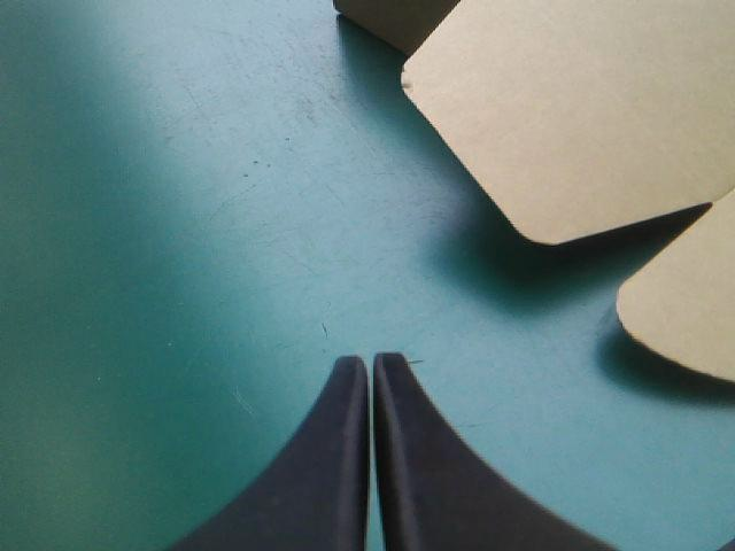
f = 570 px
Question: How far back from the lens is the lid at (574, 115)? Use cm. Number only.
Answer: 27.6

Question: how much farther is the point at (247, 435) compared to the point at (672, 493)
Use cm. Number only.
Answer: 3.7

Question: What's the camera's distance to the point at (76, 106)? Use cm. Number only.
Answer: 46.9

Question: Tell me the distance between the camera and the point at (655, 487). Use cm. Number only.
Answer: 23.8

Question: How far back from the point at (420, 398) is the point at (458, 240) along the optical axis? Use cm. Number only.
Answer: 23.8

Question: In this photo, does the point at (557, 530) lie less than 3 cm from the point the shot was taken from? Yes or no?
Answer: no

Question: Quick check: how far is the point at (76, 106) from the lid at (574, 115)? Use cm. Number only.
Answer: 39.2

